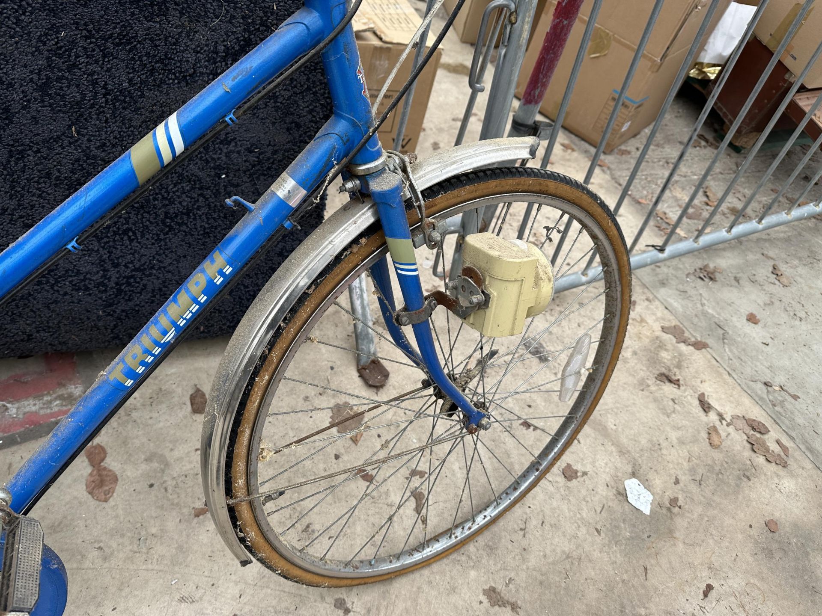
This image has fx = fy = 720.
<question>the surface at 41,306 further from lens than the bicycle fork
Return a boolean.</question>
<answer>true</answer>
<question>the surface at 464,486 further from lens than the surface at 114,65
Return a boolean.</question>
<answer>true</answer>
<question>Camera-to-surface at 463,301 range (centimeters)?</question>
<answer>I'd say 84.3 centimetres.</answer>
<question>In three-dimensional space, how far apart are the surface at 114,65 and the bicycle fork located at 411,291 (centimeters)?</question>
<answer>The distance is about 45.1 centimetres.</answer>
<question>Next, the distance between the surface at 464,486 and the surface at 41,306. Measure in centimeters.</question>
<answer>About 70.7 centimetres.</answer>
